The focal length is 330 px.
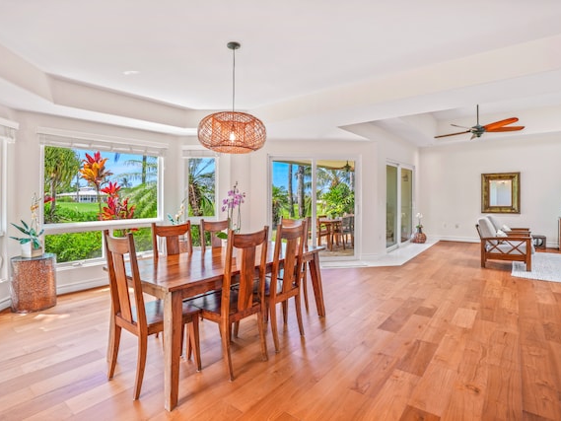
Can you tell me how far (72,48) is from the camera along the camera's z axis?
2795 millimetres

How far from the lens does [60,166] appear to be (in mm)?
4244

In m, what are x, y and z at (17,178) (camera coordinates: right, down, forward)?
(-3.09, -0.37, 3.77)

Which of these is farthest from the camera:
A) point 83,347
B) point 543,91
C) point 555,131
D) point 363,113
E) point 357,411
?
point 555,131

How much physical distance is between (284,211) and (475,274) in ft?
10.5

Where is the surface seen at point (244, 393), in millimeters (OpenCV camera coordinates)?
(-233, 1165, 2065)

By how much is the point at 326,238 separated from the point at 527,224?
5215 mm

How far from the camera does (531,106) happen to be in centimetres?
693

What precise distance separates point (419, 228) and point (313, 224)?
12.9 ft

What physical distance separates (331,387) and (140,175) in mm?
4218

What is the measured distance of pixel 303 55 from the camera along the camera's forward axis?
9.89ft

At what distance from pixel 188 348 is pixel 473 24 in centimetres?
332

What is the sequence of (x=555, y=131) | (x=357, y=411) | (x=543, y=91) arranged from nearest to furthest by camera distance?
(x=357, y=411)
(x=543, y=91)
(x=555, y=131)

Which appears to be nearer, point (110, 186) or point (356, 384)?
point (356, 384)

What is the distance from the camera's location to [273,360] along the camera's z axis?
2.48 meters

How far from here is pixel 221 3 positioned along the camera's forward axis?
219cm

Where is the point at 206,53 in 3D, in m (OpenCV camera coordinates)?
(-0.67, -1.42, 2.95)

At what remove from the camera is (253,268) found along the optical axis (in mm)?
2368

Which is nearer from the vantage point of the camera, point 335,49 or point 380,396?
point 380,396

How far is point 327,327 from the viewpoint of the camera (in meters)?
3.10

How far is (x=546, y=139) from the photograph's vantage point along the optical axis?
24.6 feet

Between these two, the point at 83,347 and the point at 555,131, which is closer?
the point at 83,347

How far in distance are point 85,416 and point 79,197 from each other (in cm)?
334
